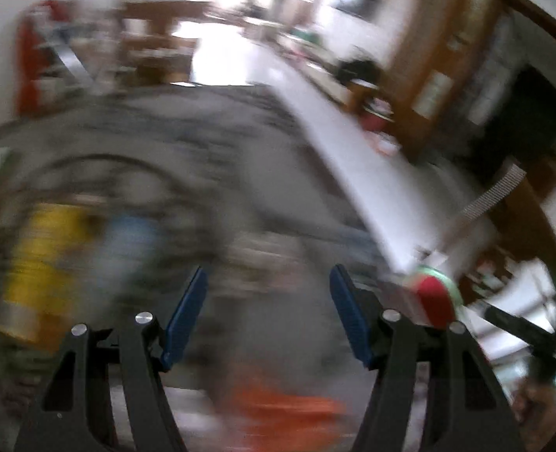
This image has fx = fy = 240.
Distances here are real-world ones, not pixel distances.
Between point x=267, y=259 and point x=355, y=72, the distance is 255.5 cm.
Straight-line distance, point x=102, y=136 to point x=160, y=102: 15.6 cm.
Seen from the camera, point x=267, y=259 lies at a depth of 29.1 cm.
